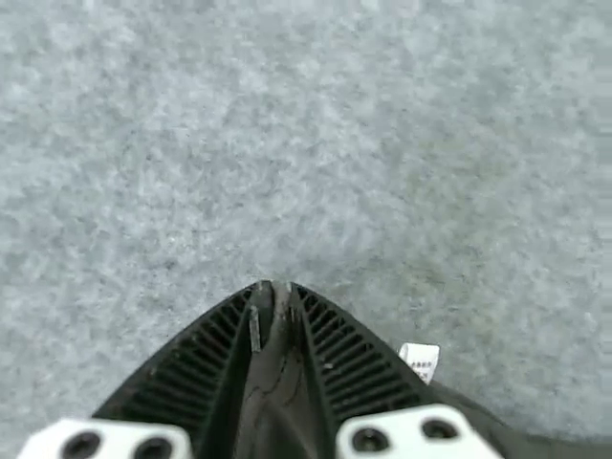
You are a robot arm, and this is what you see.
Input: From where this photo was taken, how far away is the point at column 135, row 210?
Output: The scene depth at the point at column 135, row 210 is 5.4 inches.
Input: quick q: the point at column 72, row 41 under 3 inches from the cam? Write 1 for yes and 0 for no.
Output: 0
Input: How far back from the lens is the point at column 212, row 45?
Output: The point at column 212, row 45 appears at a camera distance of 5.5 inches.
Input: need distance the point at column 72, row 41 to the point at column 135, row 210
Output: Measured point to point, the point at column 72, row 41 and the point at column 135, row 210 are 2.1 inches apart.
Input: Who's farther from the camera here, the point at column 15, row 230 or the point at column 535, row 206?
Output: Of the pair the point at column 15, row 230 and the point at column 535, row 206, the one farther out is the point at column 535, row 206.
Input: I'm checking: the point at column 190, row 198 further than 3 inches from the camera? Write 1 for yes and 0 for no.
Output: 1
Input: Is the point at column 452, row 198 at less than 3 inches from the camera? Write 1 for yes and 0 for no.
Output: 0
